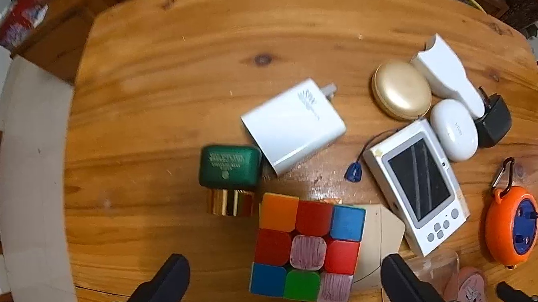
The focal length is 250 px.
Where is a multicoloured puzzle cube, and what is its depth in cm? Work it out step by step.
Location: (308, 245)
Endpoints: (256, 242), (357, 257)
Apparent span = sqrt((357 - 256)^2 + (257 - 242)^2) = 102 px
Physical span ≈ 5.3 cm
Distance from the camera = focal length * physical span / apparent span = 250 * 5.3 / 102 = 13.0 cm
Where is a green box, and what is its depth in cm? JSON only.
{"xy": [230, 165], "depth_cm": 13.9}
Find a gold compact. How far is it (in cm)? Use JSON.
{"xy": [401, 89], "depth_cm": 16.6}
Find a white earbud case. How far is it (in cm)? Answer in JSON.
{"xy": [453, 129], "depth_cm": 16.0}
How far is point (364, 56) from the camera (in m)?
0.18
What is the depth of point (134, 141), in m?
0.18
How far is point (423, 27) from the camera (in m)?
0.19
